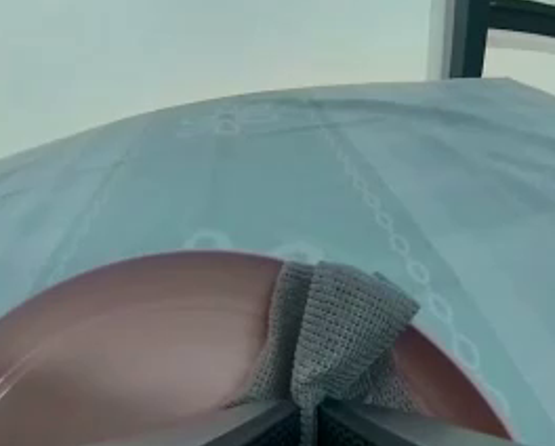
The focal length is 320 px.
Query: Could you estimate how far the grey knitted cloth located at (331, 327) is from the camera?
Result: 10.4 centimetres
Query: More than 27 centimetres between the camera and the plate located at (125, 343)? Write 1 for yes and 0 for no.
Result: 0
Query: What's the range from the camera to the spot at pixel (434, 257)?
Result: 17.9 centimetres
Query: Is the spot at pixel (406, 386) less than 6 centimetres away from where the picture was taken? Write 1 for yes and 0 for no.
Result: 0
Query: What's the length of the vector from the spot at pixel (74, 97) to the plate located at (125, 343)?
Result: 100.4 centimetres
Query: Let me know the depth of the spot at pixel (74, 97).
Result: 86.5 centimetres
